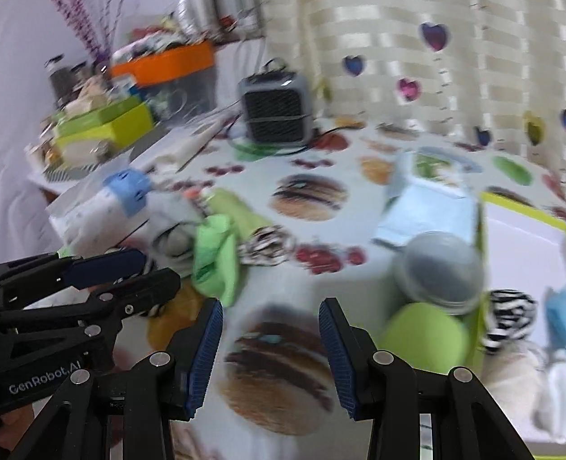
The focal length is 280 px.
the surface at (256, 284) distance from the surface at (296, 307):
44 millimeters
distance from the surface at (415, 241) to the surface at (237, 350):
158 millimeters
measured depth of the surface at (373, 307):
218 millimeters
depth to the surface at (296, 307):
228 millimeters
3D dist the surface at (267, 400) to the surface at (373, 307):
113 millimeters
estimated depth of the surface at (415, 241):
189 millimeters
